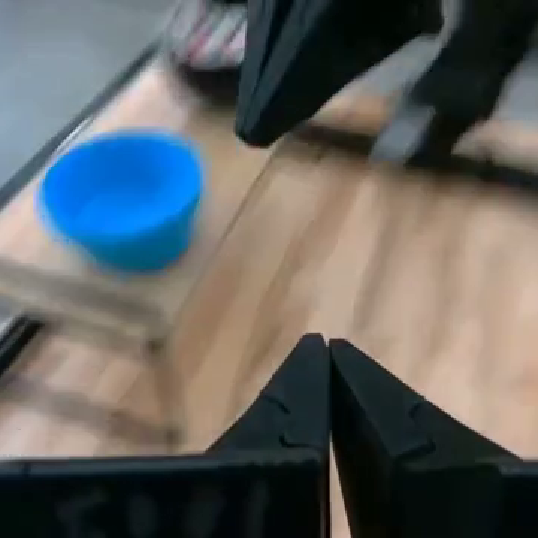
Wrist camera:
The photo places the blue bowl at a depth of 15.7 inches.
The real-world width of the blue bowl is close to 4.7 inches.
